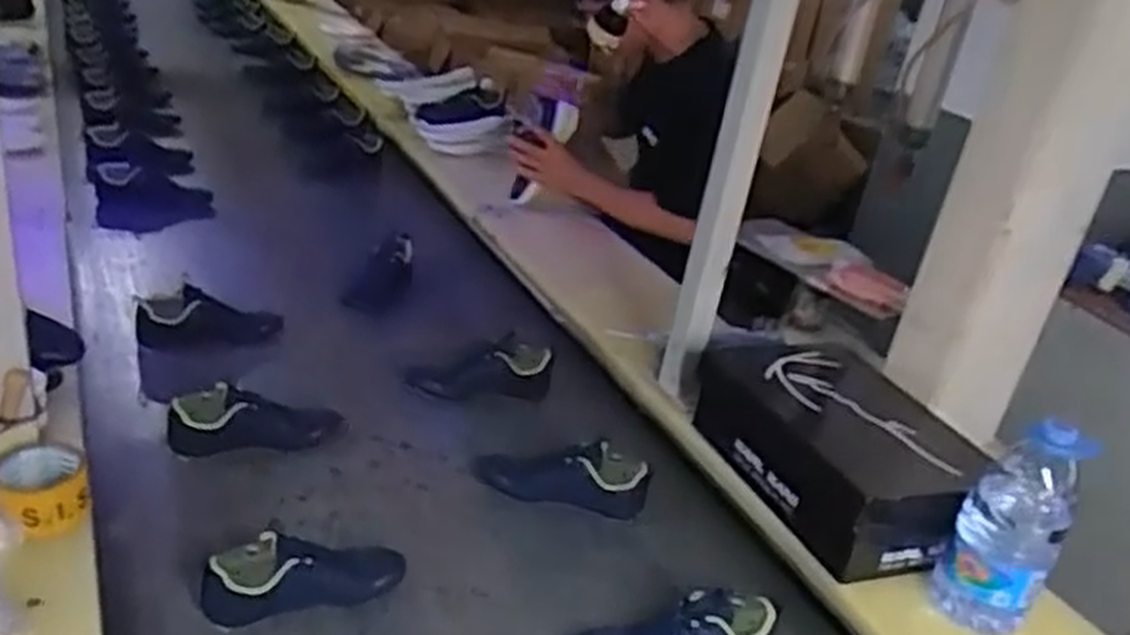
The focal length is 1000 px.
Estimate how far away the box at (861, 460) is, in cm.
125.2
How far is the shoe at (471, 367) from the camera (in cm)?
146.8
